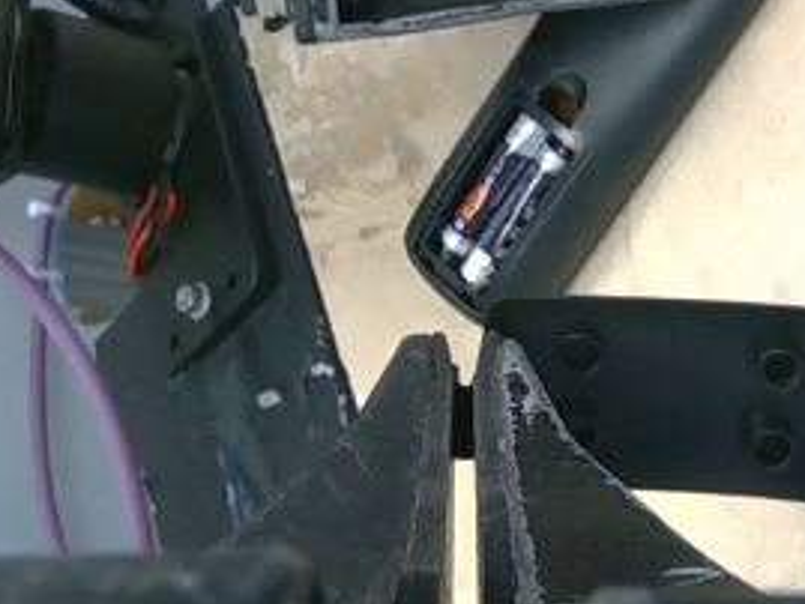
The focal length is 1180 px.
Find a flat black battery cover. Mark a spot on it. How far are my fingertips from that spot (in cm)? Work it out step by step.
Where the fingertips would meet: pixel (467, 363), depth ≈ 14.9 cm
Flat black battery cover: pixel (725, 399), depth ≈ 14.3 cm
Forward = object depth - fingertip depth = 14.3 - 14.9 = -0.6 cm
Right of the fingertips ≈ 3.1 cm
Down from the fingertips ≈ 0.4 cm
Total distance = sqrt(forward^2 + right^2 + down^2) = sqrt((-0.6)^2 + 3.1^2 + 0.4^2) = 3.2 cm
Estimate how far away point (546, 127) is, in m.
0.305
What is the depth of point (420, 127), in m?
0.373
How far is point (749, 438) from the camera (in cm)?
14.2
